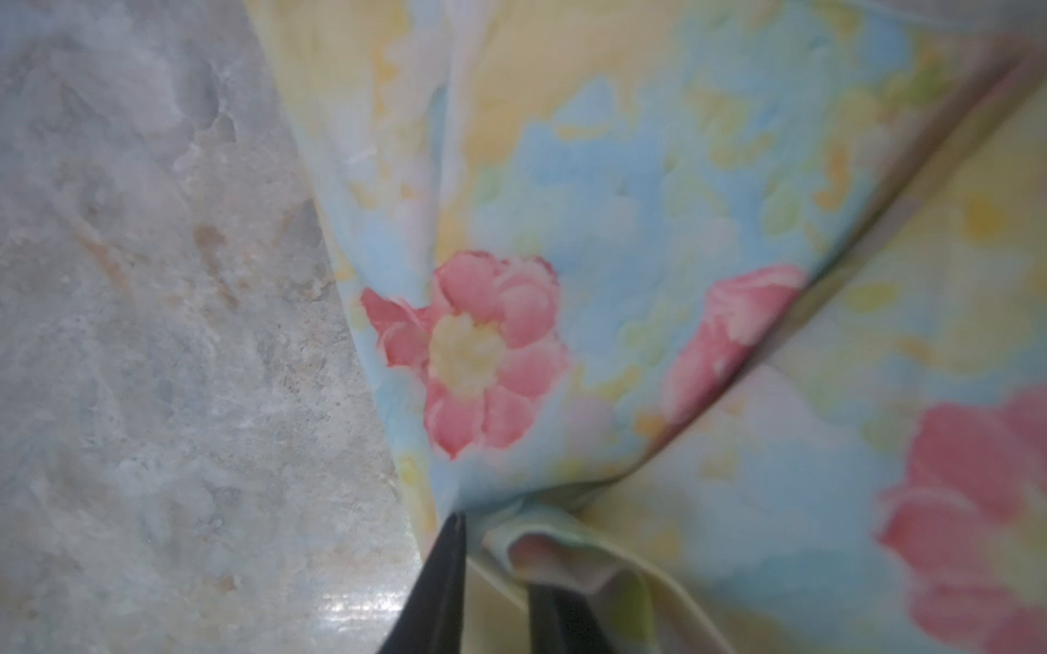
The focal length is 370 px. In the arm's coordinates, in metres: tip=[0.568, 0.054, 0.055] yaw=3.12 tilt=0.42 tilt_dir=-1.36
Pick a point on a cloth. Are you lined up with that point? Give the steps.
Cloth: pixel (685, 228)
Where the gripper would land: (502, 474)
Gap right in the image: about 0.039 m
Gap up in the image: about 0.069 m
Image right, in the arm's axes = (cos(yaw), sin(yaw)) = (cos(3.12), sin(3.12)) = (-1.000, 0.022)
Image up, in the arm's axes = (-sin(yaw), cos(yaw)) = (-0.022, -1.000)
Move = gap right * image right + gap up * image up = 0.039 * (-1.000, 0.022) + 0.069 * (-0.022, -1.000) = (-0.041, -0.068) m
New position = tip + move = (0.568, 0.054) + (-0.041, -0.068) = (0.527, -0.014) m
Distance to move = sqrt((-0.041)^2 + (-0.068)^2) = 0.079 m
Lined up (within 0.02 m)? 0.079 >= 0.02, so no
